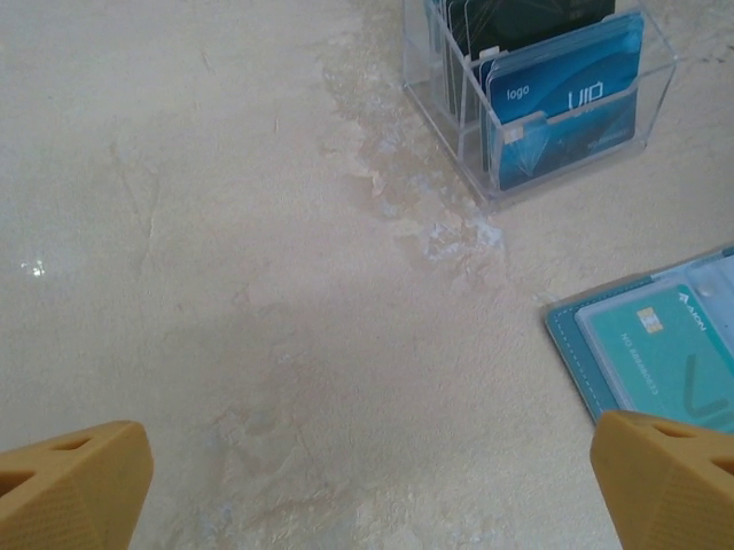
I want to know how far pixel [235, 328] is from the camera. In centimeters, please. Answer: approximately 20.3 cm
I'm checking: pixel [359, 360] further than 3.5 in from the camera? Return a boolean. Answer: true
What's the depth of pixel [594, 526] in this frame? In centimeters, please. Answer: approximately 17.6 cm
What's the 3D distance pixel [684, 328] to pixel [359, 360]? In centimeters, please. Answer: approximately 14.7 cm
